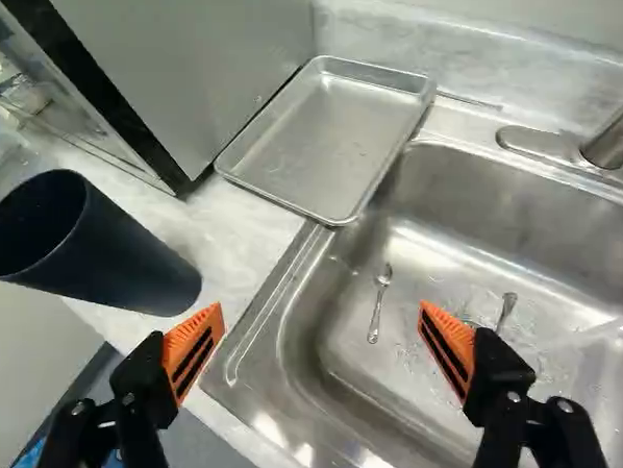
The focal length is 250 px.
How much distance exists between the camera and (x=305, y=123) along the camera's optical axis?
0.442m

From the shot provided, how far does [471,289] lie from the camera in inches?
18.65

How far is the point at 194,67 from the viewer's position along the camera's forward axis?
0.302 m

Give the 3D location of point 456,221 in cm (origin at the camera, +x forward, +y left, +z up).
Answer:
(47.3, -28.1, 2.3)

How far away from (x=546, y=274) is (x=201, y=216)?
1.994 feet

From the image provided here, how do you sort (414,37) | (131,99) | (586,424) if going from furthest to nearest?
(414,37)
(131,99)
(586,424)

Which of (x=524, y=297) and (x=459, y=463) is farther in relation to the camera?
(x=524, y=297)

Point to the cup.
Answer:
[105, 251]

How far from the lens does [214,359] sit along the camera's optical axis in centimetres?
27.3

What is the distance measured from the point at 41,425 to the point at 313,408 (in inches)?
58.05

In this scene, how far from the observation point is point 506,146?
368 mm

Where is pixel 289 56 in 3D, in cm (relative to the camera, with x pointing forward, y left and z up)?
(43.6, 3.7, 29.6)

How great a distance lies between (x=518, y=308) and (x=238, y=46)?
630 millimetres

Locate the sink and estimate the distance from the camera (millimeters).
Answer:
[393, 376], 424 millimeters

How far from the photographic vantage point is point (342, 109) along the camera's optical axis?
45.1cm

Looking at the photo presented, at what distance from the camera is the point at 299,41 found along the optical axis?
44.1 cm

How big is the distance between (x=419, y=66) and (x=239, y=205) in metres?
0.391

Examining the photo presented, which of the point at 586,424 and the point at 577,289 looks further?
the point at 577,289

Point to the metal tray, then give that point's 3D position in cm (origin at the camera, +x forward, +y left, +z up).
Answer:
(326, 136), at (42.2, -2.6, 16.0)

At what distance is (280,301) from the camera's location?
296 millimetres
